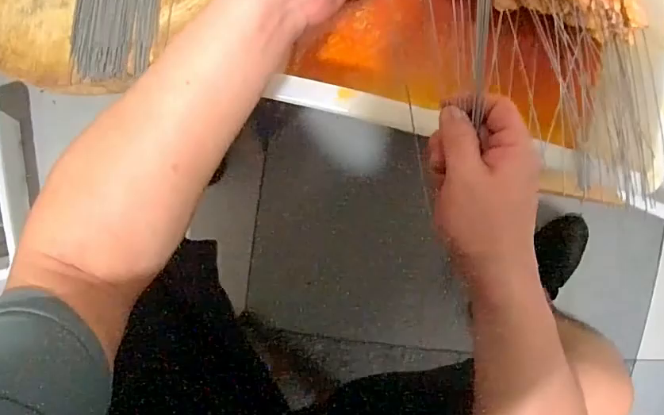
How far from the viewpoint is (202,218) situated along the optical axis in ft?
2.626

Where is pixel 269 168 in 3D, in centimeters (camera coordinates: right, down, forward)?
(-10.5, -6.5, 81.4)

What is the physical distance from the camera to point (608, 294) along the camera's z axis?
803mm

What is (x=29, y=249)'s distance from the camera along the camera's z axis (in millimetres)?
247

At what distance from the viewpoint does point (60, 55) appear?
41.6 centimetres

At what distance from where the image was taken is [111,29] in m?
0.416

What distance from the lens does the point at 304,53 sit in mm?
496

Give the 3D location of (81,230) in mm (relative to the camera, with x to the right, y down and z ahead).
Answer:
(-144, 14, 256)

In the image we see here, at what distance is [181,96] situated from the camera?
267mm

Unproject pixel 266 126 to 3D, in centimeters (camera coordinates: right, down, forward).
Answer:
(-11.0, -13.5, 80.9)

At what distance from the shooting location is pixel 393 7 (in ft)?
1.593

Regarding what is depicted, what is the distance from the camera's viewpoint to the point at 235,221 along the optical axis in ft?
2.627
